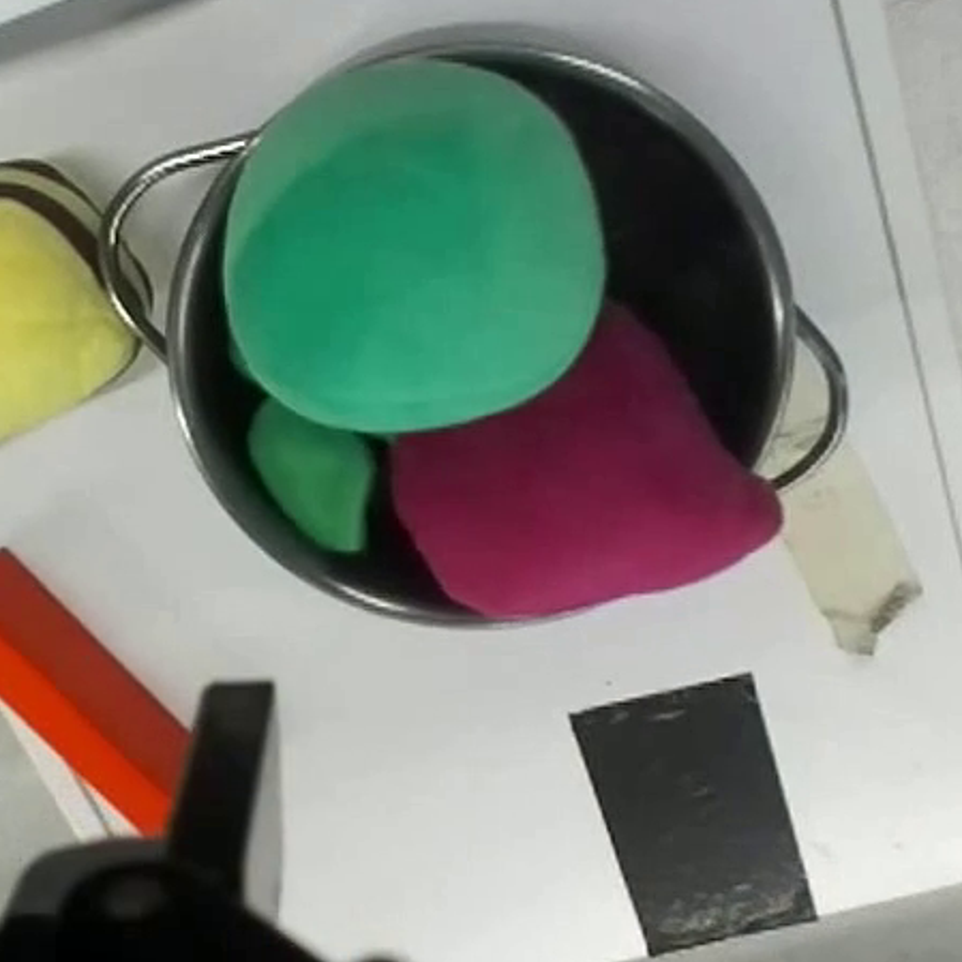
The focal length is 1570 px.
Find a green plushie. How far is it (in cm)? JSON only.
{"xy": [313, 466], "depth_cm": 32.7}
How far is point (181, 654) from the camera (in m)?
0.408
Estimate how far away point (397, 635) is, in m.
0.401
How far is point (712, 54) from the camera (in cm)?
32.6
